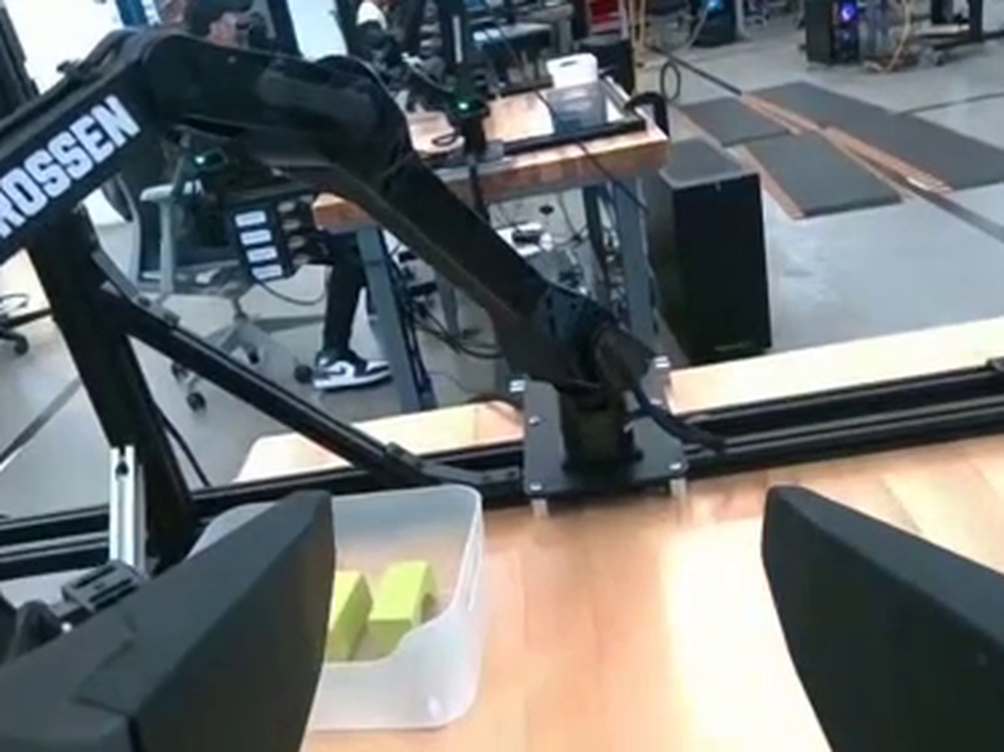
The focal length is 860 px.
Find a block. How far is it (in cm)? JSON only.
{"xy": [405, 595], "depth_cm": 56.0}
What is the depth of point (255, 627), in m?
0.076
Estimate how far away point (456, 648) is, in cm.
48.7
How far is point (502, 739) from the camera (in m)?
0.481
